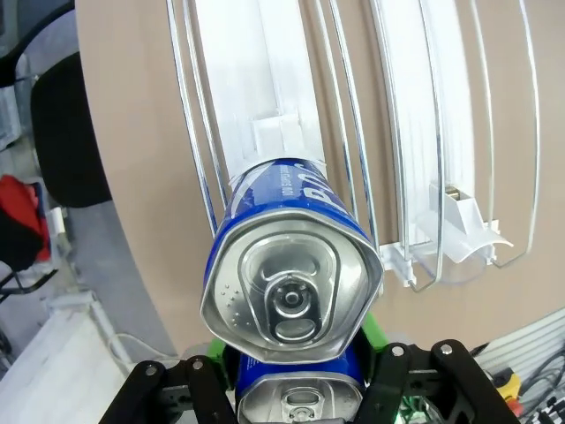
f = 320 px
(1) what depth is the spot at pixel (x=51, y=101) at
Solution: 59.5 centimetres.
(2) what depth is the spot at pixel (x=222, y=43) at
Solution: 17.7 centimetres.
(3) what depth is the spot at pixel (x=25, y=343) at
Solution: 139.5 centimetres.
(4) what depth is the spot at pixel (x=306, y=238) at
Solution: 8.2 centimetres.
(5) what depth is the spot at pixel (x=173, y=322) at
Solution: 26.1 centimetres.
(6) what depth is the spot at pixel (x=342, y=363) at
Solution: 10.3 centimetres.
